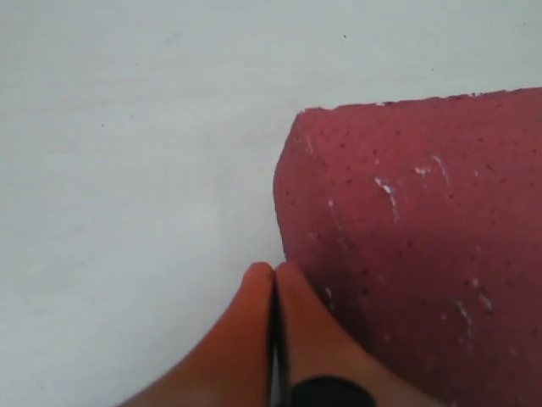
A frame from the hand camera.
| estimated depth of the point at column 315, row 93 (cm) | 19 |
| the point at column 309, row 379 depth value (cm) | 6 |
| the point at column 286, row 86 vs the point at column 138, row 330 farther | point at column 286, row 86 |
